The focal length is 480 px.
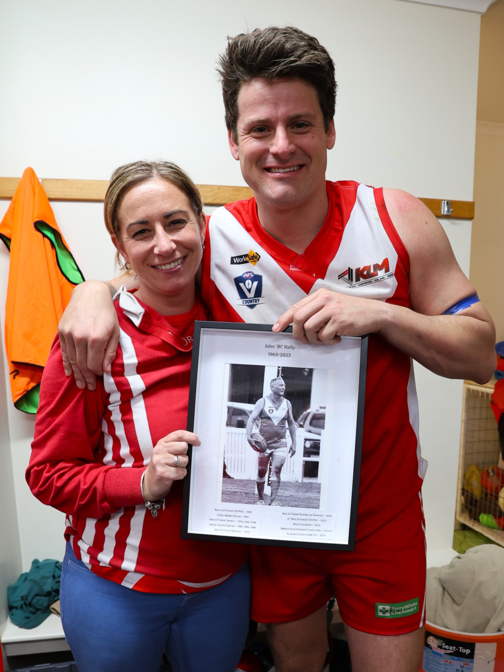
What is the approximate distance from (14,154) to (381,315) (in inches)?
74.1

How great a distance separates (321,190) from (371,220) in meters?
0.14

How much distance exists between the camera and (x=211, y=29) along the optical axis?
2.17 metres

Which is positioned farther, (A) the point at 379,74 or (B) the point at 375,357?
(A) the point at 379,74

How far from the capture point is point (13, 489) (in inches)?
85.8

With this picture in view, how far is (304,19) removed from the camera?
2230 mm

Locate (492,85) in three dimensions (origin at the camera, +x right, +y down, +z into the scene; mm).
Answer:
(1794, -1870, 3602)

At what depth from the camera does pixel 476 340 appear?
1.05m

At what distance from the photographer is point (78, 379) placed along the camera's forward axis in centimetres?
100

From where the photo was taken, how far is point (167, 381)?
3.45ft

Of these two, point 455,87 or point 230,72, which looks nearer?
point 230,72

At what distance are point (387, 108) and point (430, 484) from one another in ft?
6.19

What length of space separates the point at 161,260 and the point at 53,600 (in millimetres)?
1771

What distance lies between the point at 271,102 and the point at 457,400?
1.95 m

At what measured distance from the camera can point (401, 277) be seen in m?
1.11

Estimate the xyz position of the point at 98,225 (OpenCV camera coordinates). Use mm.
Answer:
(-695, -502, 2184)

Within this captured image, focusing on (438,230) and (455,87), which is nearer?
(438,230)

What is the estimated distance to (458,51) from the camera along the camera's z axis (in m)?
2.34

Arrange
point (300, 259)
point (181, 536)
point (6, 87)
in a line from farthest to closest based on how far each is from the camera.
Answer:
point (6, 87)
point (300, 259)
point (181, 536)

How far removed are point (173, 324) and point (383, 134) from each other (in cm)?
176

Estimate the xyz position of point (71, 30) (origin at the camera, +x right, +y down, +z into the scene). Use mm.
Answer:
(-778, -1319, 2080)

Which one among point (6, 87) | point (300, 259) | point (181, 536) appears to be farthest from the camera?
point (6, 87)

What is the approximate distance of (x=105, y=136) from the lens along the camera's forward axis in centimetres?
215
